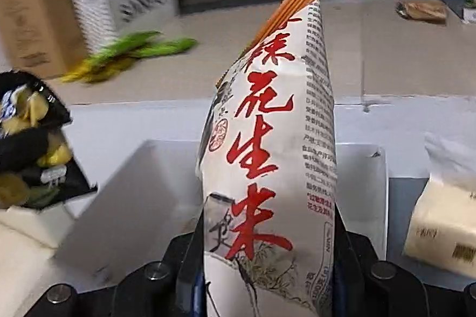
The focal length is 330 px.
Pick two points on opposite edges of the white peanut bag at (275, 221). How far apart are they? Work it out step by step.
Physical size ≈ 3.7 cm
Endpoints: (203, 226), (335, 217)
Size in the image = √((335 - 203)² + (226 - 217)²) = 132 px
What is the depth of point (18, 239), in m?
0.759
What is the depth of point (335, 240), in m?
0.094
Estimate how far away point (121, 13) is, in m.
0.730
